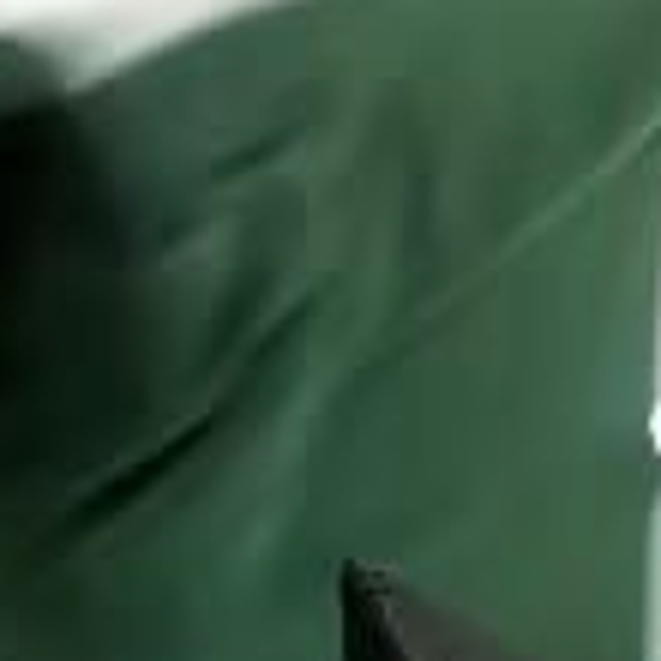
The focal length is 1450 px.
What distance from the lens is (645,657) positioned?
614 millimetres

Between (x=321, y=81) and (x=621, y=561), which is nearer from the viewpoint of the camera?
(x=321, y=81)

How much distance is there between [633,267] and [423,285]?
136mm

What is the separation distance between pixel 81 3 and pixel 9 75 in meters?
0.027

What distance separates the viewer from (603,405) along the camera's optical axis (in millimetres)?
543

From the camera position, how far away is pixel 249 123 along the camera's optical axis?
36.3 cm

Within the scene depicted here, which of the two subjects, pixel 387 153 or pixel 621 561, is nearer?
pixel 387 153

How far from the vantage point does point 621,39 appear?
50.3 cm

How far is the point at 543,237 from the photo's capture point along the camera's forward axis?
0.488m

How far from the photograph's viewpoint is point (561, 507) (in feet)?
1.746

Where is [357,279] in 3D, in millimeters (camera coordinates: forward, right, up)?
(411, 7, 14)

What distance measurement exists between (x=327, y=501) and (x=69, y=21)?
16.7cm

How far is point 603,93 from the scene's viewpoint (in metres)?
0.499

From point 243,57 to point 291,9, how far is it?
22mm

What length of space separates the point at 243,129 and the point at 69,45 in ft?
0.194

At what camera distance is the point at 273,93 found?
0.369 metres

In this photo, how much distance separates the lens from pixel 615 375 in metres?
0.548

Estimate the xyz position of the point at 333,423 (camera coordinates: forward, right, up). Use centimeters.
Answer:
(41.5, 0.1, -2.7)

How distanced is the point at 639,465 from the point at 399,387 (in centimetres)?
17.4

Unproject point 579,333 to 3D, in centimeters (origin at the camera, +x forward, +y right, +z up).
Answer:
(52.1, 8.7, -0.1)

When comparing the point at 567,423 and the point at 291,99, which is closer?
the point at 291,99
